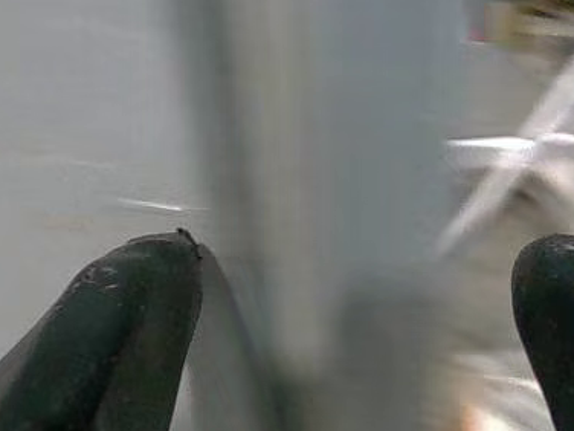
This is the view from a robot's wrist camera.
Q1. Camera-wise, point (281,196) or point (45,381), which is closer?
A1. Point (45,381).

Q2. How far does point (270,100) lie from the point of view of this shot?
A2. 3.8 in.

Q3. How far are point (376,292) and point (310,398) from each other?
A3. 1.2 in.

Q4. I need to know: is point (284,329) over 2.1 in from the camera?
A4. Yes.

Q5. How far into the scene is point (310,398), counting from the camera?
A5. 5.0 in.

Q6. What's the camera depth reading for point (376,292)?
A6. 4.5 in.

